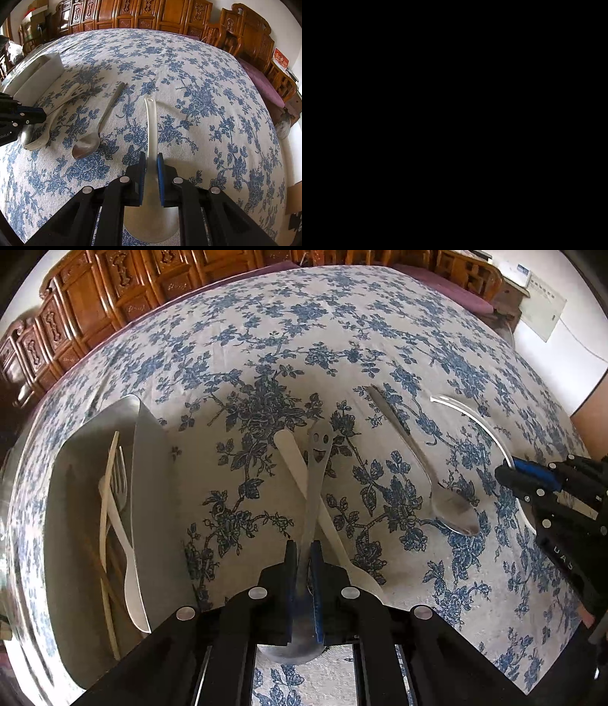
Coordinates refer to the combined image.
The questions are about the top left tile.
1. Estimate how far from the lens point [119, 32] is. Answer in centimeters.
42.9 centimeters
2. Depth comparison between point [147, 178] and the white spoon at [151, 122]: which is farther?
The white spoon at [151, 122]
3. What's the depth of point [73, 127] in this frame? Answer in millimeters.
140 millimeters
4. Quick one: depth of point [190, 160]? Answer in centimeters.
13.0 centimeters
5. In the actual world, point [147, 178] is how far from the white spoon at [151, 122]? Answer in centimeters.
6.7 centimeters
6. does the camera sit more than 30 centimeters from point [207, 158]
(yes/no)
No
